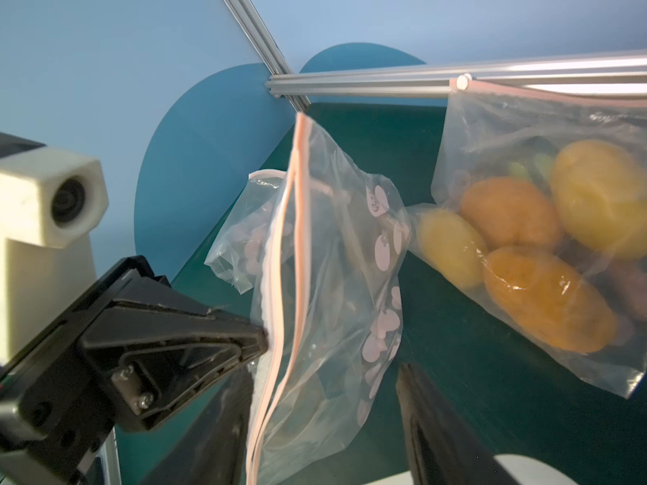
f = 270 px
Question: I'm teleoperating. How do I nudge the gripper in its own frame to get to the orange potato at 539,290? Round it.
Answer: Right 17 cm, down 4 cm, forward 11 cm.

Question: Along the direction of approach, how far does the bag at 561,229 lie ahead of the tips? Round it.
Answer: 14 cm.

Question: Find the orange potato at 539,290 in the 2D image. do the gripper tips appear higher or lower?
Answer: Lower.

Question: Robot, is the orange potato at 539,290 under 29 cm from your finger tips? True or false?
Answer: True.

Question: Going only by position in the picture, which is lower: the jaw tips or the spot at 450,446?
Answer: The spot at 450,446.

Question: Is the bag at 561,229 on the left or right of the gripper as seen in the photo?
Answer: Right.

